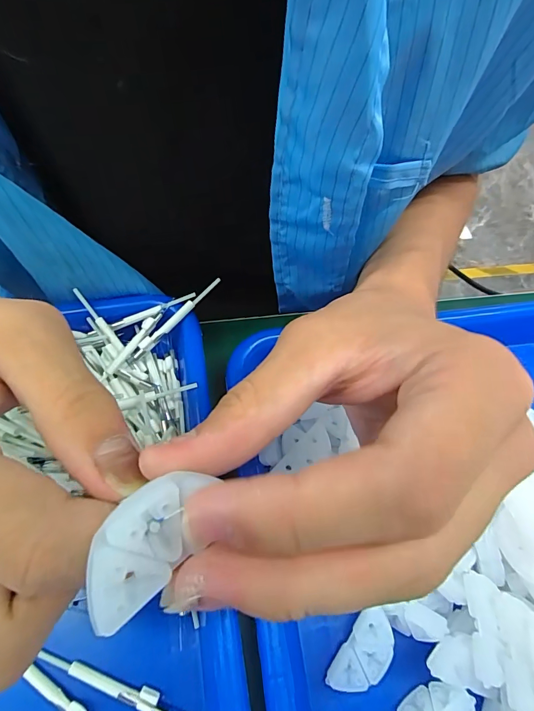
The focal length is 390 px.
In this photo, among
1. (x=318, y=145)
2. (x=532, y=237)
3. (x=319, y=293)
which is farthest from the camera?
(x=532, y=237)

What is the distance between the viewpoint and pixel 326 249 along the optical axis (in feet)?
0.680

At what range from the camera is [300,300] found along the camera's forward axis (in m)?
0.268

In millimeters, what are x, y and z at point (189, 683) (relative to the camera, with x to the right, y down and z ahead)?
(-34, 145, 171)

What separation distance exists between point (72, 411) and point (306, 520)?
0.068 metres

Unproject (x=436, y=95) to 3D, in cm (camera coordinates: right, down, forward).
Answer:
(7.1, -10.9, 16.1)

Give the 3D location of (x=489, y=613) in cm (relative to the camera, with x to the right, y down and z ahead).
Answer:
(9.4, 10.9, 16.3)

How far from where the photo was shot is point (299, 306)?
0.277m

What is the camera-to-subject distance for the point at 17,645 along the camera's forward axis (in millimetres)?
91

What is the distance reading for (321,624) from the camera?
0.188m

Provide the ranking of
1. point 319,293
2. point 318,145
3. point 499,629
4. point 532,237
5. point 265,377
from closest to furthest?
point 265,377, point 318,145, point 499,629, point 319,293, point 532,237

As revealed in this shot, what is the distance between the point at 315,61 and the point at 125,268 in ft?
0.507

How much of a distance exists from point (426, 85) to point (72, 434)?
18.5cm

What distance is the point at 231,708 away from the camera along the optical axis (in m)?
0.152

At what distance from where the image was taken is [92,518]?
89 millimetres

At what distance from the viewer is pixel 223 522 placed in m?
0.077

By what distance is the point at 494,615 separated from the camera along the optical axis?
162mm

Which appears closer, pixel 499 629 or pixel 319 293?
pixel 499 629

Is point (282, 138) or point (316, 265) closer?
point (282, 138)

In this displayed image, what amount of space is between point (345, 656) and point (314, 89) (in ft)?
0.752

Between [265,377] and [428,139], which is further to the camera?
[428,139]

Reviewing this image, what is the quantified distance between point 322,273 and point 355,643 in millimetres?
193

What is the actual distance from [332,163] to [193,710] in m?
0.231
